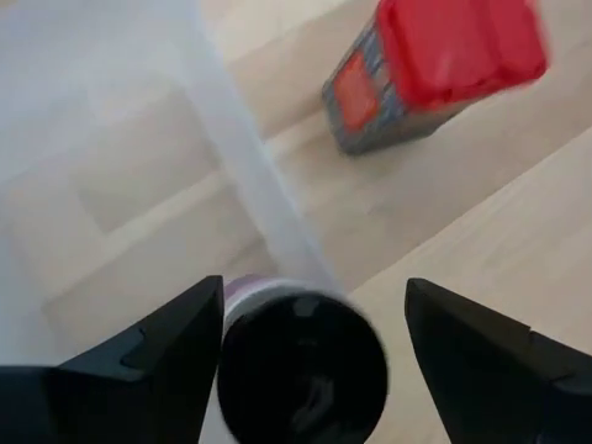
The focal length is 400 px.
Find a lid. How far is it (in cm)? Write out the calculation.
Location: (464, 48)
Opposite edges: (388, 58), (537, 25)
Size in the image = √((537 - 388)² + (58 - 25)²) = 153 px
Actual size ≈ 6.1 cm
Distance from the camera = focal length · actual size / size in the image = 400 · 6.1 / 153 = 15.9 cm
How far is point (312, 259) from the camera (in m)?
0.221
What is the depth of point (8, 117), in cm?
20.3
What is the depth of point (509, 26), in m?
0.152
